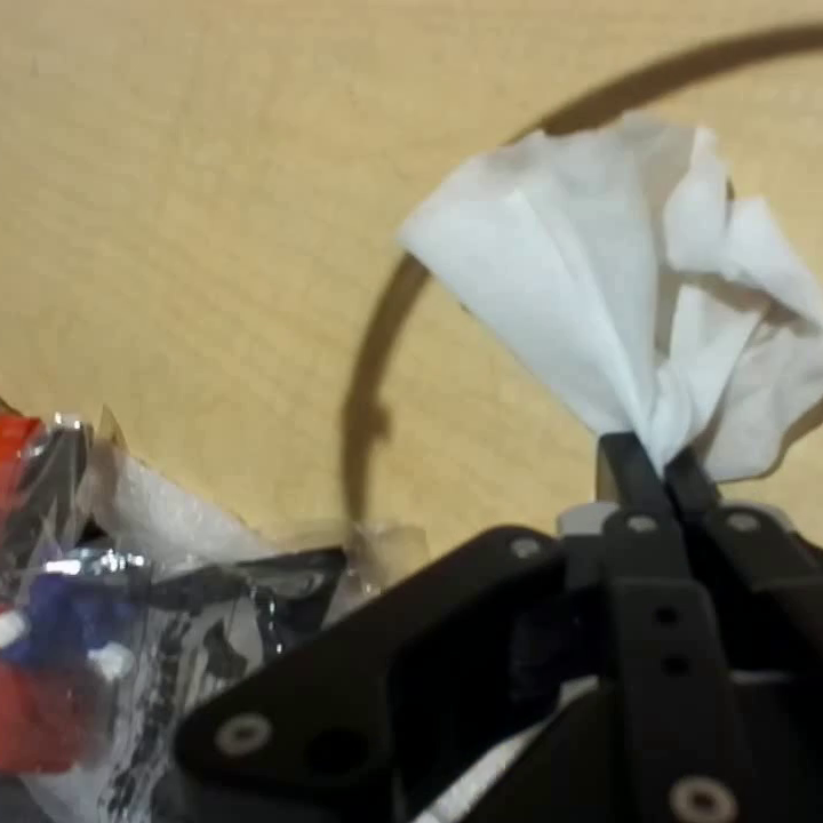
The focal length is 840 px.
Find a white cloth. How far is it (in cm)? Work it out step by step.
Position in the image: (610, 263)
Edges: (511, 144), (795, 423)
Size in pixels = √((795 − 511)² + (423 − 144)²) = 398 px
Real size ≈ 7.7 cm
Depth = focal length × real size ÷ size in pixels = 840 × 7.7 ÷ 398 = 16.3 cm
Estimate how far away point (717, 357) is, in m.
0.155
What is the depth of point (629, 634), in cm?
9.4
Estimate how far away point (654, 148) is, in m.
0.164
